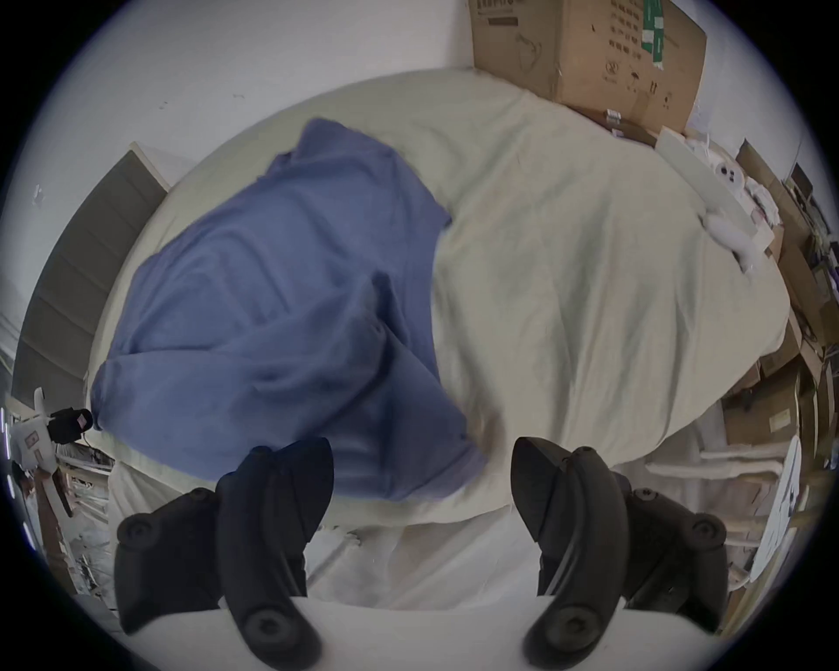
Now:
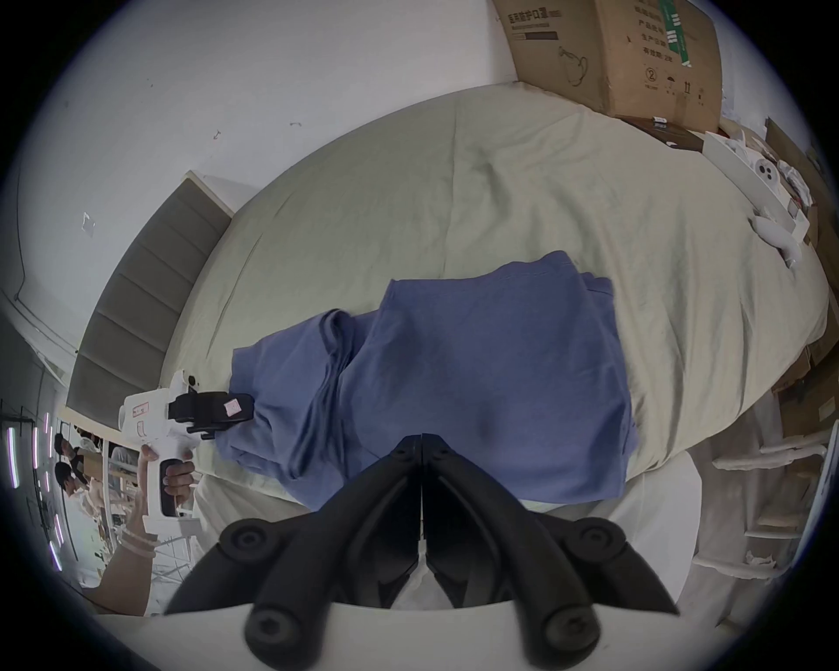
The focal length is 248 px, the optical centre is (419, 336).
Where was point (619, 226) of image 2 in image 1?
[517, 195]
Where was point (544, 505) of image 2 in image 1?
[366, 520]
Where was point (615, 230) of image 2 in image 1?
[510, 199]
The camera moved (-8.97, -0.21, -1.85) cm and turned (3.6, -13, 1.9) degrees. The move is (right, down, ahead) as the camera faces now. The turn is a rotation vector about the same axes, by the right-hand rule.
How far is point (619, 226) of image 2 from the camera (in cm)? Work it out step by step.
Same point in image 1: (517, 195)
Lens distortion: too large to triangulate
Depth ≈ 19.3 cm
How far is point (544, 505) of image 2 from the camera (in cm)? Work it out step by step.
Same point in image 1: (366, 520)
Lens distortion: too large to triangulate
Depth ≈ 13.5 cm
